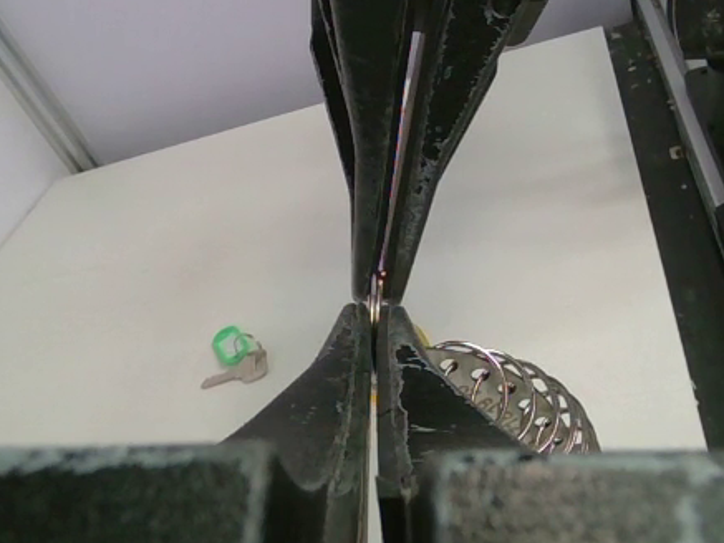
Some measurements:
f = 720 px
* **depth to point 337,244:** 23 inches.
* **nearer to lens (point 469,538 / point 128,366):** Point 469,538.
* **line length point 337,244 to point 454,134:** 17 inches.
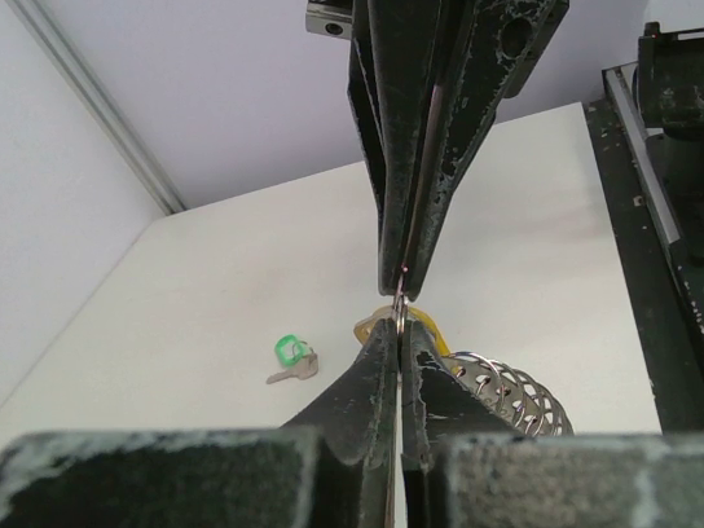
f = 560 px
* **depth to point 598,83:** 29 inches.
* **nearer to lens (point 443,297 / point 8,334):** Point 443,297.
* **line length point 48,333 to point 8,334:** 2 inches.
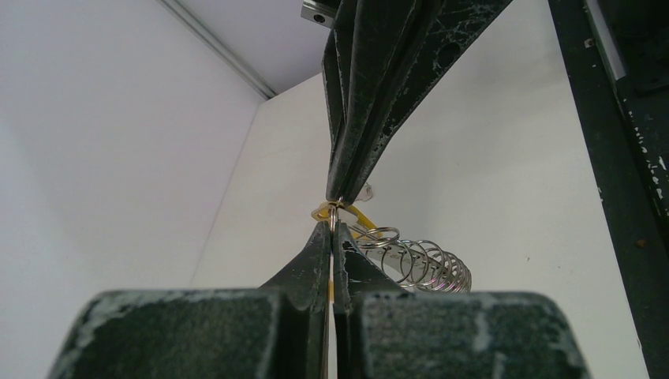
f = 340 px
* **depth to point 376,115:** 5 inches.
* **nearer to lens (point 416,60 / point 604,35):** Point 416,60.
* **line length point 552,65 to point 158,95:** 28 inches.
